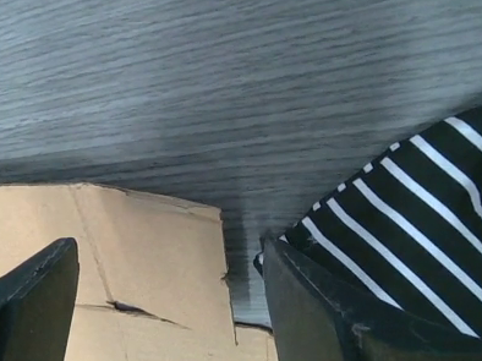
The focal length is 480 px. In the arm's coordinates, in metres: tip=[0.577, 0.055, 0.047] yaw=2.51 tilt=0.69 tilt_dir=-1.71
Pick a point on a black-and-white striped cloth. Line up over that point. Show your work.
Black-and-white striped cloth: pixel (450, 225)
Spot straight below the gripper: (186, 226)
Offset right in the picture ≈ 0.078 m
Offset up in the picture ≈ 0.011 m
Picture right, in the arm's axes = (cos(yaw), sin(yaw)) = (cos(2.51), sin(2.51)) = (-0.807, 0.590)
Picture up, in the arm's axes = (-sin(yaw), cos(yaw)) = (-0.590, -0.807)
Move = offset right · picture right + offset up · picture up = 0.078 · (-0.807, 0.590) + 0.011 · (-0.590, -0.807) = (-0.069, 0.037) m
Target = tip + move = (0.577, 0.055) + (-0.069, 0.037) = (0.508, 0.092) m
Distance to move = √((-0.069)² + 0.037²) = 0.078 m
Already lined up (within 0.02 m)? 0.078 ≥ 0.02, so no
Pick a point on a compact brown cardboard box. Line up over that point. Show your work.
Compact brown cardboard box: pixel (159, 360)
Spot straight below the gripper: (186, 226)
Offset right in the picture ≈ -0.016 m
Offset up in the picture ≈ -0.066 m
Picture right, in the arm's axes = (cos(yaw), sin(yaw)) = (cos(2.51), sin(2.51)) = (-0.807, 0.590)
Picture up, in the arm's axes = (-sin(yaw), cos(yaw)) = (-0.590, -0.807)
Move = offset right · picture right + offset up · picture up = -0.016 · (-0.807, 0.590) + (-0.066) · (-0.590, -0.807) = (0.052, 0.044) m
Target = tip + move = (0.577, 0.055) + (0.052, 0.044) = (0.629, 0.099) m
Distance to move = √(0.052² + 0.044²) = 0.068 m
Already lined up (within 0.02 m)? 0.068 ≥ 0.02, so no
